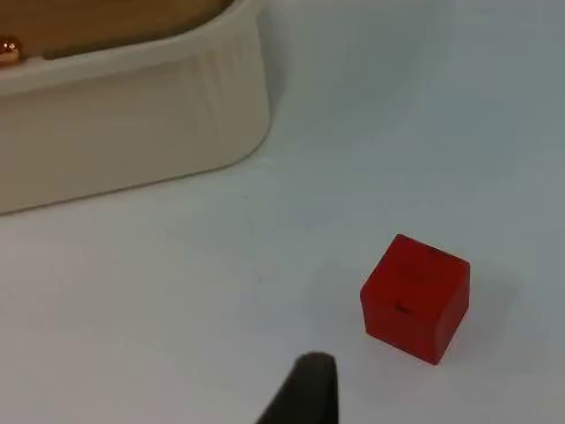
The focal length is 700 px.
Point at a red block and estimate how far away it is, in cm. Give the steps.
Position in the image: (417, 298)
Endpoints: (392, 345), (438, 249)
Size in the image = √((438 - 392)² + (345 - 249)²) = 106 px
Physical size ≈ 6.4 cm
Distance from the camera = focal length × physical size / size in the image = 700 × 6.4 / 106 = 42.3 cm
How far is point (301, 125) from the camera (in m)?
0.570
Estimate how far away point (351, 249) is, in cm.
48.2
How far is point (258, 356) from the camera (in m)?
0.434
